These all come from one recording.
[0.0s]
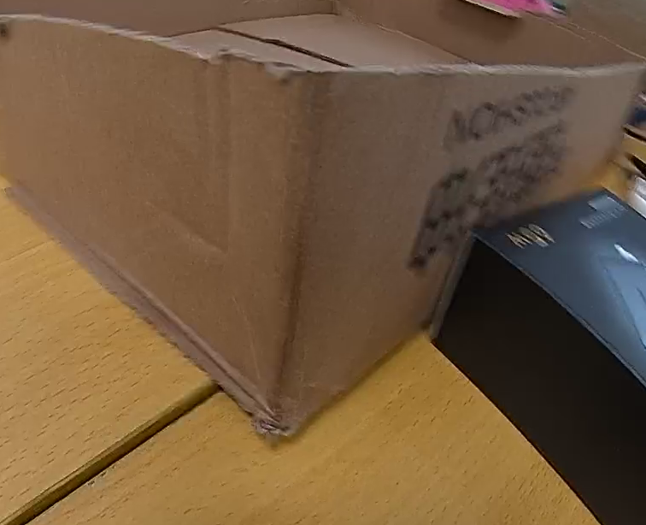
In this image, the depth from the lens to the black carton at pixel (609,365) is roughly 11.7cm.
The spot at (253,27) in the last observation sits 45.8cm from the camera.
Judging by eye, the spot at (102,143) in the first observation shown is 12.8cm from the camera.
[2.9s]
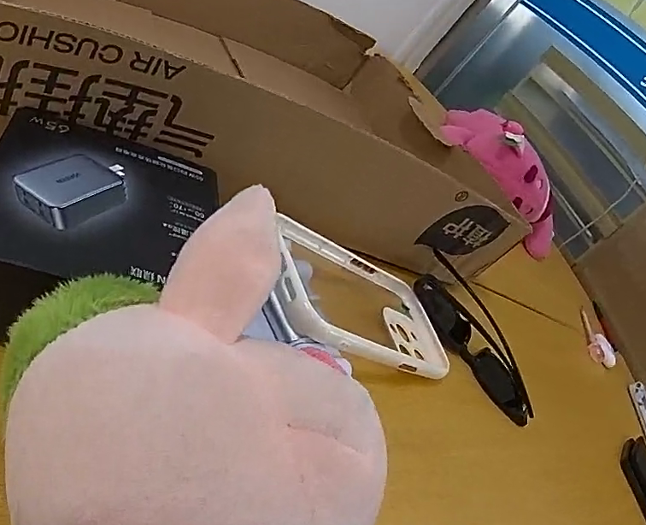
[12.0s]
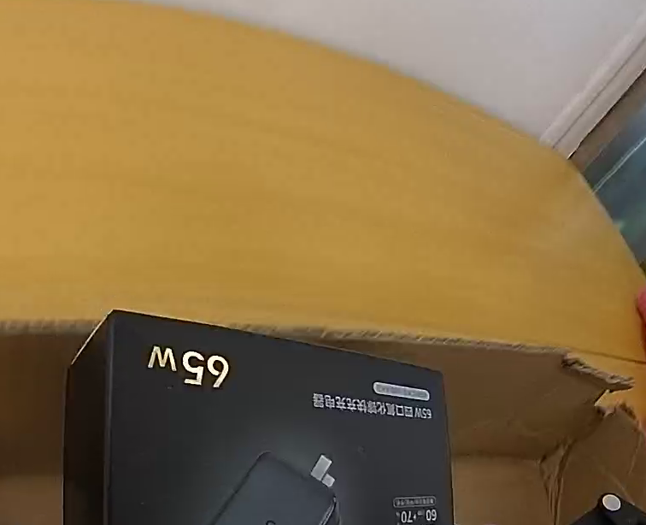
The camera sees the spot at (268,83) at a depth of 44.4cm.
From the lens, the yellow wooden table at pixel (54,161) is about 27.4cm away.
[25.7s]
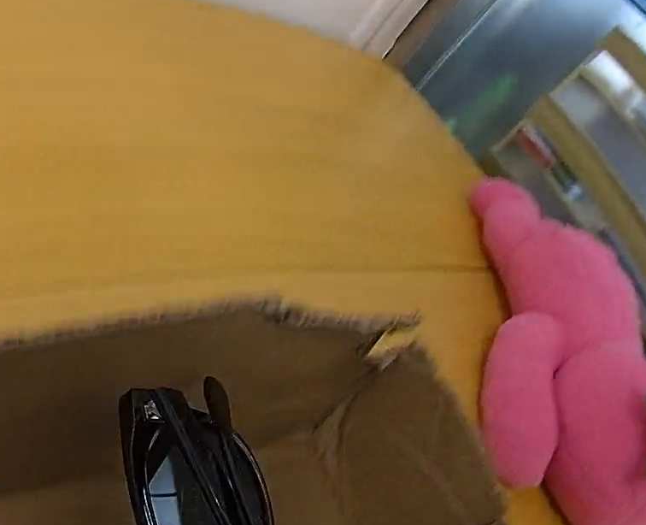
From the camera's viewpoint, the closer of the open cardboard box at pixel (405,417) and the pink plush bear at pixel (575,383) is the open cardboard box.
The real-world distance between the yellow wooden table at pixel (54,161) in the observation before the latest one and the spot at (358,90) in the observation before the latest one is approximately 33.5cm.
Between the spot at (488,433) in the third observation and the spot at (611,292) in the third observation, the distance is 39.4cm.
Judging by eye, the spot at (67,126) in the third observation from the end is 21.2cm from the camera.
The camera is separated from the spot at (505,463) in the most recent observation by 29.1cm.
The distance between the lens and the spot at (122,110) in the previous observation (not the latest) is 33.2cm.
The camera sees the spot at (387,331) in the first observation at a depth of 14.5cm.
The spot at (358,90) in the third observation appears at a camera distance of 52.5cm.
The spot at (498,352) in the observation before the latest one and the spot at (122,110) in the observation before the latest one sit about 27.8cm from each other.
